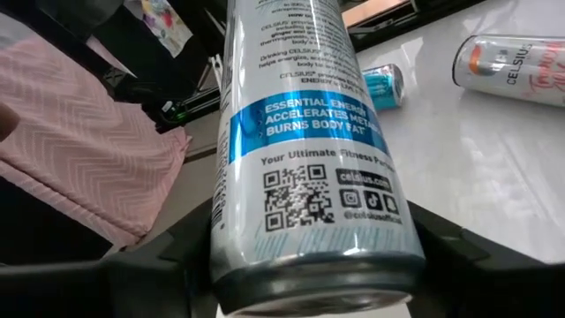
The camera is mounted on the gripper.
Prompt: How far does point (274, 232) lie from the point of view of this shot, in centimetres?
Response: 6 cm.

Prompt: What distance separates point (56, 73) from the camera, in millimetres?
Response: 1644 mm.

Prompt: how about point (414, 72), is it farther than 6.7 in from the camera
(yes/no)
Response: Yes.

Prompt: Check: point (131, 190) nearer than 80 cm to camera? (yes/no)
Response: No.

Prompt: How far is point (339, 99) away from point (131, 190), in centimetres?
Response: 210 cm.

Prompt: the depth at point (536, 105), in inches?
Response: 11 in.

